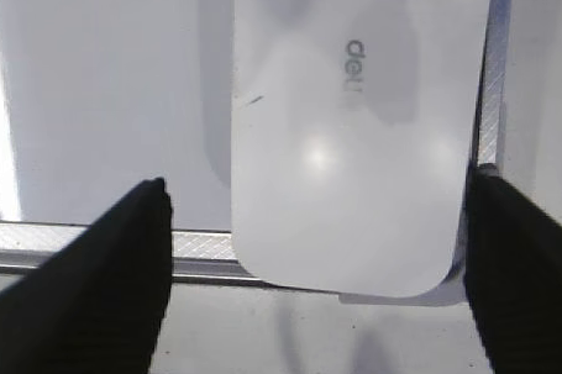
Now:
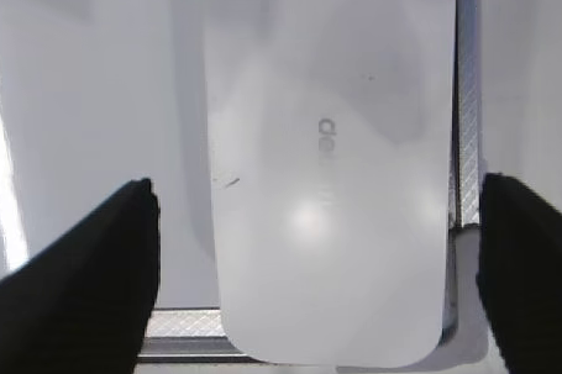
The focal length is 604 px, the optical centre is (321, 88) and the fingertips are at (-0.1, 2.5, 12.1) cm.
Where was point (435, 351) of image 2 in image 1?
[441, 285]
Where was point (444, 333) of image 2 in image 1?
[452, 269]
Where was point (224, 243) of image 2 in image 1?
[242, 164]
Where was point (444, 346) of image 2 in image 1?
[450, 281]
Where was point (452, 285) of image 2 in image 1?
[464, 225]
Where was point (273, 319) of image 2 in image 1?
[285, 242]
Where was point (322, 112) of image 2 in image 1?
[352, 37]
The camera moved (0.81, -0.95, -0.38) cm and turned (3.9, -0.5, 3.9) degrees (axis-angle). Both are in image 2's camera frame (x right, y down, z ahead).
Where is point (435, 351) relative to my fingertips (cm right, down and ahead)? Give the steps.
In image 1: (441, 285)
Lens distortion: small
Corrected for the turn = (441, 285) rotated by (-3.9, 0.5, -3.9) degrees = (464, 323)
Shift in x = 464 − 435 = 29 px
Pixels from centre = 464 − 321 = 143 px
Depth = (focal length × move right − pixels from centre × move ahead) / shift = (604 × 0.81 − 143 × (-0.38)) / 29 = (489.24 − (-54.34)) / 29 = 543.58 / 29 = 18.7 cm
Right of the camera = (x − centre x) × depth / focal length = (435 − 321) × 18.7 / 604 = 3.5 cm
Down from the camera = (y − centre y) × depth / focal length = (351 − 88) × 18.7 / 604 = 8.1 cm
Offset = (right, down, depth) − fingertips = (3.5, 8.1, 18.7) − (-0.1, 2.5, 12.1) = (3.6, 5.6, 6.6) cm
Is that point where the fingertips would close? no
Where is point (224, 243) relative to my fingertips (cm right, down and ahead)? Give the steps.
In image 1: (242, 164)
Lens distortion: small
Corrected for the turn = (242, 164) rotated by (-3.9, 0.5, -3.9) degrees = (253, 211)
Shift in y = 211 − 243 = -32 px
Pixels from centre = 211 − 88 = 123 px
Depth = (focal length × move down − pixels from centre × move ahead) / shift = (604 × (-0.95) − 123 × (-0.38)) / (-32) = (-573.8 − (-46.74)) / (-32) = -527.06 / (-32) = 16.5 cm
Right of the camera = (x − centre x) × depth / focal length = (224 − 321) × 16.5 / 604 = -2.6 cm
Down from the camera = (y − centre y) × depth / focal length = (243 − 88) × 16.5 / 604 = 4.2 cm
Offset = (right, down, depth) − fingertips = (-2.6, 4.2, 16.5) − (-0.1, 2.5, 12.1) = (-2.5, 1.7, 4.4) cm
Is that point where the fingertips would close? no
